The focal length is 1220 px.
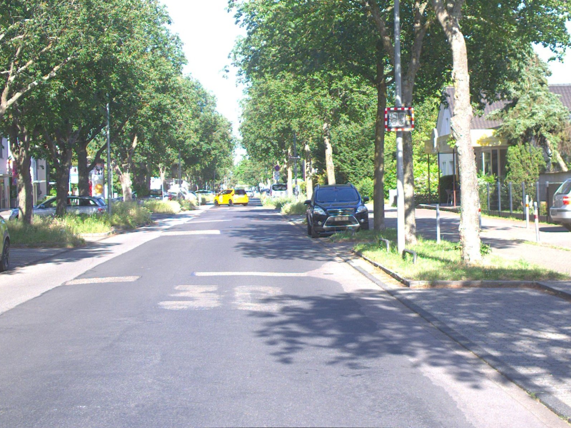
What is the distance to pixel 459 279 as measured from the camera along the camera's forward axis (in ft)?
60.2

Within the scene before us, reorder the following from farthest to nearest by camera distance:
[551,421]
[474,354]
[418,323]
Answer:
1. [418,323]
2. [474,354]
3. [551,421]

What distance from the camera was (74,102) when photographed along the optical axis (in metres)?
44.4

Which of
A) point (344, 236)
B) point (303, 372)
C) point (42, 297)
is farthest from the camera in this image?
point (344, 236)

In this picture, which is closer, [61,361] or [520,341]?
[61,361]

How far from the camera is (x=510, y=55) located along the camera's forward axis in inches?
1357

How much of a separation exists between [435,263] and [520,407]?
12.5 meters

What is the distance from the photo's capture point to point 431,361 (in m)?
10.9

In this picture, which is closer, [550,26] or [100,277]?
[100,277]

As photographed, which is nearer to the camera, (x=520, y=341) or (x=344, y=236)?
(x=520, y=341)

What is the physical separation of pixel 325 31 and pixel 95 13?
352 inches

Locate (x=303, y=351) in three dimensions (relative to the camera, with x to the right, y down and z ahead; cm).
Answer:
(18, 132, 1179)

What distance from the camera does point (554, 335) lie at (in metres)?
12.5

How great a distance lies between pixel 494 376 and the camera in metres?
10.2

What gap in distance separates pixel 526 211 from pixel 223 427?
35727mm

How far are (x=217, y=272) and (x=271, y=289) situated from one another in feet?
13.1

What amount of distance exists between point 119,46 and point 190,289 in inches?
811

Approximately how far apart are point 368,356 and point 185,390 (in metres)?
2.66

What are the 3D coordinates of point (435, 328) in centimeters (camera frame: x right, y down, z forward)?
(168, 127, 1373)

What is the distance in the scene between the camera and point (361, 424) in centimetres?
817

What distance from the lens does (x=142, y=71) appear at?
45302 mm

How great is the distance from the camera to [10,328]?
13.7 meters

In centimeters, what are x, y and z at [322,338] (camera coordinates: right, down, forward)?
(38, 129, 1271)
